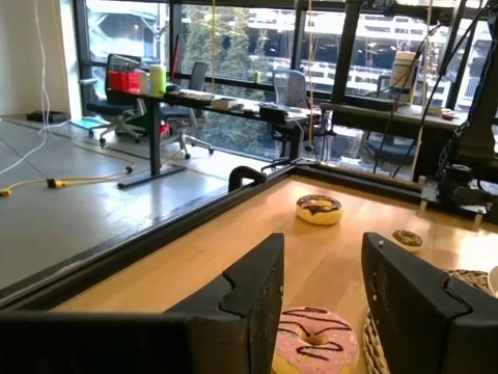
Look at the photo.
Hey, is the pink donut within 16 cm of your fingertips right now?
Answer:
no
